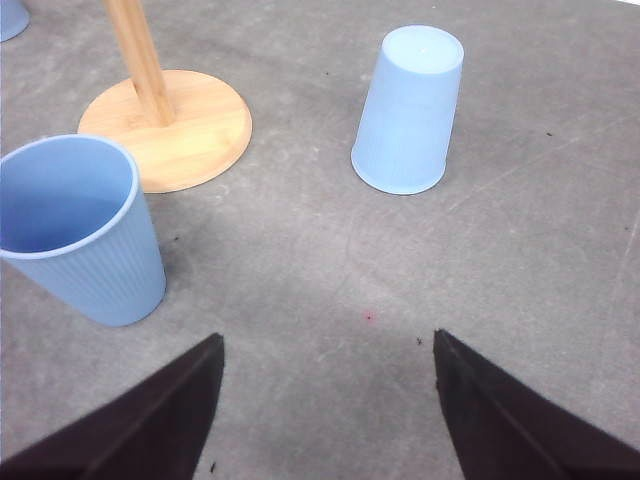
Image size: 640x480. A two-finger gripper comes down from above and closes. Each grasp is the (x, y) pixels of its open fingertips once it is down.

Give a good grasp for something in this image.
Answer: [[357, 82], [470, 102]]

